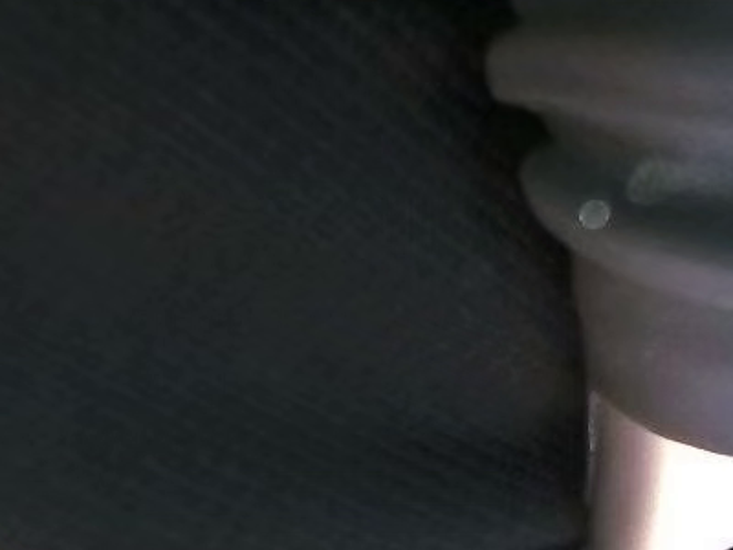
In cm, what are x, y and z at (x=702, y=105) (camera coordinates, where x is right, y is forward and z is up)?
(3.1, 5.3, 1.5)

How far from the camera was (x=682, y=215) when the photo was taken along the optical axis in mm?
61

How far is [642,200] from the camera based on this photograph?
2.46 inches

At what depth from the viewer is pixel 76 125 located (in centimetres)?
7.9

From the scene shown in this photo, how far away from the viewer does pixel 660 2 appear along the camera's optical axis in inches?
2.15

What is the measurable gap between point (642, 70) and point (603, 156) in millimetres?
11

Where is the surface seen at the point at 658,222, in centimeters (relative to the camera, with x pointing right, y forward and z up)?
(3.2, 6.2, 0.6)

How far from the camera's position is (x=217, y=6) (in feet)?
0.245

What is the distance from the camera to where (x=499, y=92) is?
69 mm

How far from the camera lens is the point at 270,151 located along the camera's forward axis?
7.5 centimetres

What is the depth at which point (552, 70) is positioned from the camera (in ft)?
0.206

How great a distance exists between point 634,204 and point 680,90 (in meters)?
0.013

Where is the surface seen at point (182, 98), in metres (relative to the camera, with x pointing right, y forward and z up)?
(-0.023, 0.077, 0.022)

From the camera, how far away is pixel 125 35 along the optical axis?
0.077 meters
